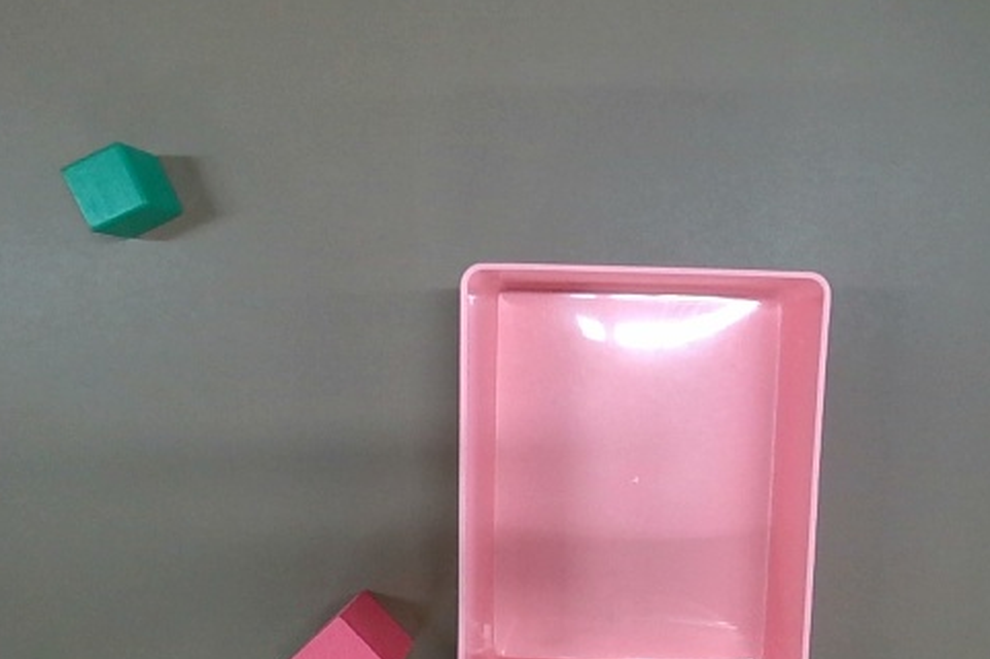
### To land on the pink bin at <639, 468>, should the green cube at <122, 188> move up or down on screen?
down

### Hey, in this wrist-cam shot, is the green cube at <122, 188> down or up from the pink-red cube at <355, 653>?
up

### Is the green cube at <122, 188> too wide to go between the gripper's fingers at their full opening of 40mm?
Yes.

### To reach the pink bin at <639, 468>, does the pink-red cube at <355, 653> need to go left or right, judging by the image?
right

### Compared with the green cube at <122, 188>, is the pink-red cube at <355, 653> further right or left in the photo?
right

